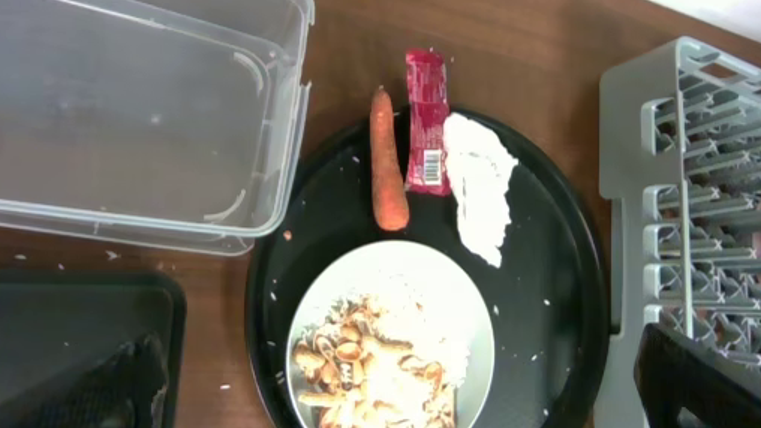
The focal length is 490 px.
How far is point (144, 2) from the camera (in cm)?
39.3
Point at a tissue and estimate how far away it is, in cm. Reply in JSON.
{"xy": [481, 187], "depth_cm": 47.7}
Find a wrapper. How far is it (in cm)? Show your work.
Position in the image: (426, 121)
Opposite edges: (428, 50), (428, 193)
Apparent span = 193 − 50 = 143 px
Physical span ≈ 13.4 cm
Distance = focal length × physical span ÷ apparent span = 490 × 13.4 ÷ 143 = 45.9 cm
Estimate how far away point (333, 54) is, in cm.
46.9
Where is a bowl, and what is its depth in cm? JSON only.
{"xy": [391, 350], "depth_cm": 40.5}
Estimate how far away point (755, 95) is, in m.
0.62
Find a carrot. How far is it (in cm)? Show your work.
Position in the image: (390, 180)
Opposite edges: (373, 96), (393, 229)
Apparent span = √((393 − 373)² + (229 − 96)²) = 134 px
Physical span ≈ 11.9 cm
Distance = focal length × physical span ÷ apparent span = 490 × 11.9 ÷ 134 = 43.5 cm
